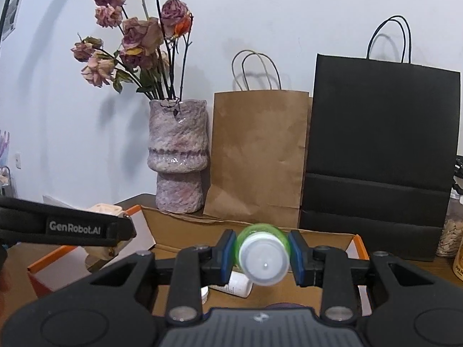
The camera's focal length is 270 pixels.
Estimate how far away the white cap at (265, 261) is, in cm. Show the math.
Real size ≈ 2.8 cm
Edge pixels: (247, 236), (279, 281)
Apparent size = √((279 - 247)² + (281 - 236)²) = 55 px
Depth = focal length × real size / apparent size = 270 × 2.8 / 55 = 13.7 cm
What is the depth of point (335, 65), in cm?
40.1
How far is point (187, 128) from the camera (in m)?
0.511
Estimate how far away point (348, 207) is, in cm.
42.3
